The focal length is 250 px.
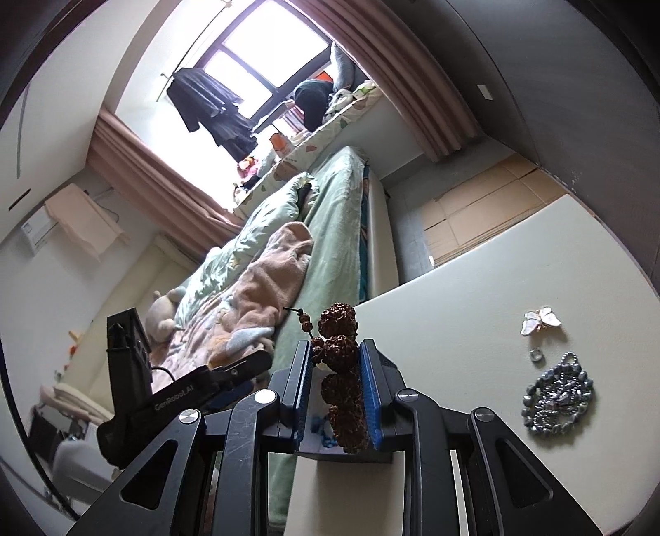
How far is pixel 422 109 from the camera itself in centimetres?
114.5

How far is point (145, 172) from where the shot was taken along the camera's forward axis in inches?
60.40

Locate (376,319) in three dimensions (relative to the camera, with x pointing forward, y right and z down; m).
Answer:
(0.345, 0.059, 0.049)

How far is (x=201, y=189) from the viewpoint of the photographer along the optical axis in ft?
5.89

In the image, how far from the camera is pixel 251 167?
93.25 inches

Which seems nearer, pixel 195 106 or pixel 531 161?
pixel 531 161

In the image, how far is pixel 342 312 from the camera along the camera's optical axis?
0.423 ft

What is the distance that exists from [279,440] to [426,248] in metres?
1.09

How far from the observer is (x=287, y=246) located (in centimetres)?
68.6

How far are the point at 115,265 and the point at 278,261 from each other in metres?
2.14

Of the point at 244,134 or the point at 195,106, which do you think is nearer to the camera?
the point at 195,106

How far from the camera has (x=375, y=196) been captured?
1.19 m

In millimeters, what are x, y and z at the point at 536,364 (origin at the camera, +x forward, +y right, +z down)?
(160, 176, 70)

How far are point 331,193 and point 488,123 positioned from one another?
1085 mm

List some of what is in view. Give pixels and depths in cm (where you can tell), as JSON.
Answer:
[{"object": "small ring", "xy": [536, 355]}, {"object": "brown rough-seeded bead bracelet", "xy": [340, 358]}, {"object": "butterfly brooch", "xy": [541, 320], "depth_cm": 17.2}]

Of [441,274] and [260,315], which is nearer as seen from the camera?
[441,274]

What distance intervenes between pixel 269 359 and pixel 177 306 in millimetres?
1514

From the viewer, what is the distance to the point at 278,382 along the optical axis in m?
0.09
